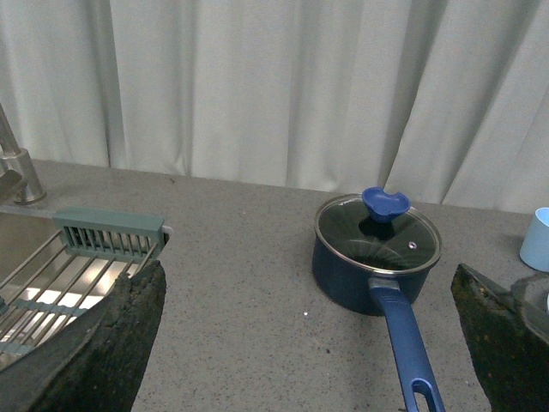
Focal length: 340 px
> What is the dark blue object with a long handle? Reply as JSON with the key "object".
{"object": "saucepan"}
> Distance of the grey-green rack seen at [109, 234] from the lens? Round it.
59 cm.
> Which one is closer to the lens, point [232, 376] or point [401, 65], in this image?
Point [232, 376].
> Is the camera more than 100 cm away from point [198, 152]? (Y/N)
N.
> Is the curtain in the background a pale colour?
Yes, the curtain is a pale whitish grey.
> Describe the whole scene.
A speckled grey countertop holds a dark blue saucepan with a glass lid, and part of a light blue cup shows at the right edge. On the left, a metal rack with a grey-green end sits over a sink beside part of a faucet. A pale curtain hangs behind the counter, and dark gripper fingers reach in from both sides.
